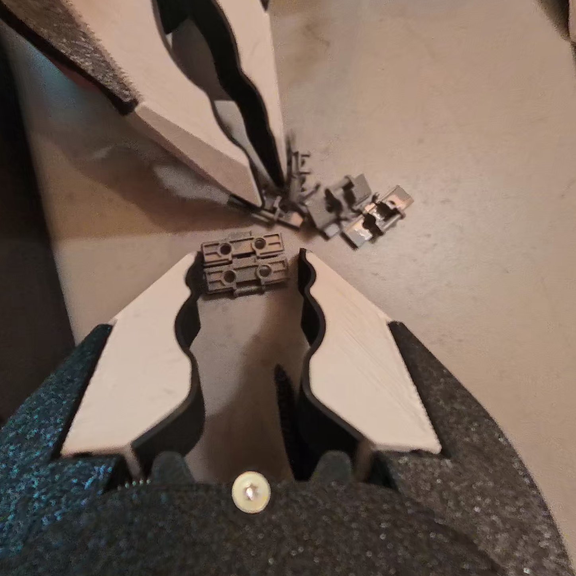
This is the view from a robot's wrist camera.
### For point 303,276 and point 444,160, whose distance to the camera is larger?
point 444,160

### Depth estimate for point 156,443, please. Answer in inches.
around 2.5 in

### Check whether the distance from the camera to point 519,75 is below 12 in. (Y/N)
Y

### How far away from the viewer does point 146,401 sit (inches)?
around 2.7 in

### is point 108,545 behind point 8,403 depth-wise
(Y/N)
N

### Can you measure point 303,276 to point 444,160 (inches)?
around 4.1 in

